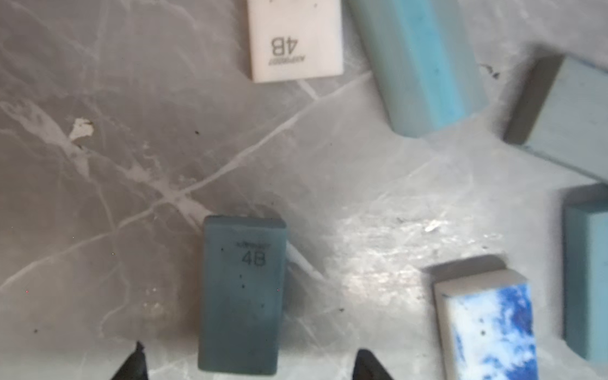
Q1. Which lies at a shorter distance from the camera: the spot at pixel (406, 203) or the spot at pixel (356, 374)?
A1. The spot at pixel (356, 374)

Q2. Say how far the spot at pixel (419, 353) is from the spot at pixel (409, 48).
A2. 3.6 inches

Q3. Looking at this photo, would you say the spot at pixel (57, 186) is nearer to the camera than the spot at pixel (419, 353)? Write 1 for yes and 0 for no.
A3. 1

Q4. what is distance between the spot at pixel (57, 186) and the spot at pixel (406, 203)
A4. 4.2 inches

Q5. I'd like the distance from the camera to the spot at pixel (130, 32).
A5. 3.8 inches

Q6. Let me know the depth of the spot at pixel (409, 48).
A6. 3.7 inches

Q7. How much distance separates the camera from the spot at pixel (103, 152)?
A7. 4.1 inches

